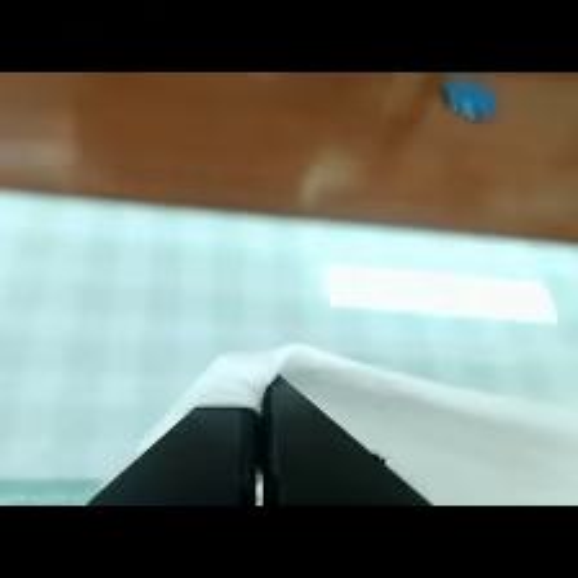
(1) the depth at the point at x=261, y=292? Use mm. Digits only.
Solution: 781
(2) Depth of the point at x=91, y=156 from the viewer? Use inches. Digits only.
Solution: 34.1
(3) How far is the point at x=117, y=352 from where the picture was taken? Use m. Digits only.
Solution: 0.690
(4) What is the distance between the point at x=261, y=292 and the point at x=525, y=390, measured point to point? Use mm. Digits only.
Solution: 349
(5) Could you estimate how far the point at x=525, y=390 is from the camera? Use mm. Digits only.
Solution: 768
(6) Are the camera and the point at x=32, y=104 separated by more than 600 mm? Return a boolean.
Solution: true
